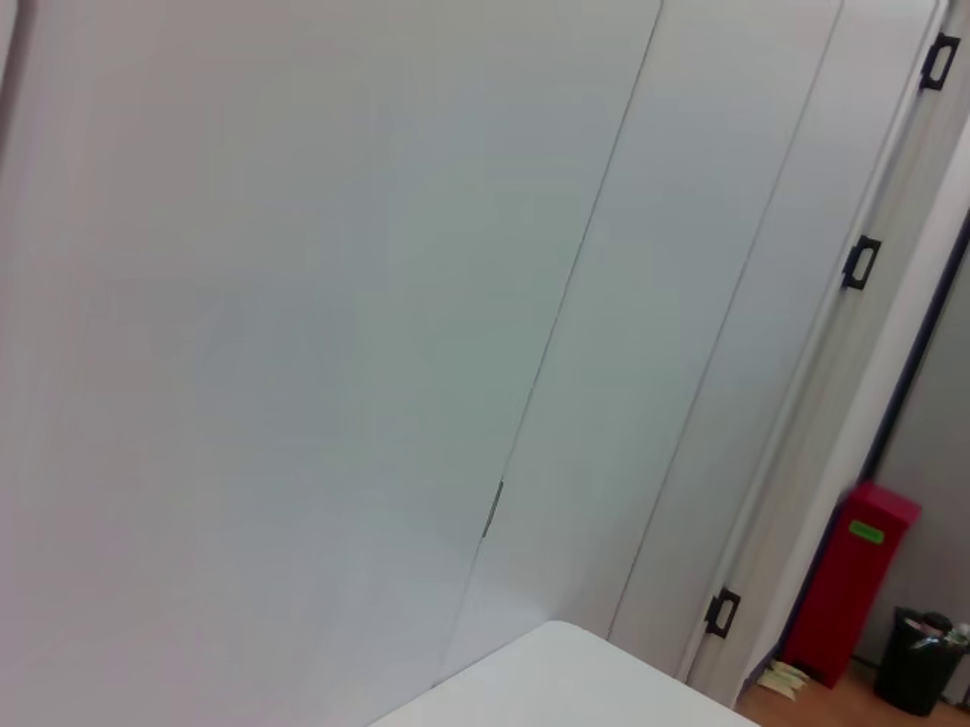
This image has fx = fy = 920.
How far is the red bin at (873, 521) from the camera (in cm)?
298.3
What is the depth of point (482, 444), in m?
0.575
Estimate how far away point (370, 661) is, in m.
0.555
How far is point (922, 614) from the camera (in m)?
3.131
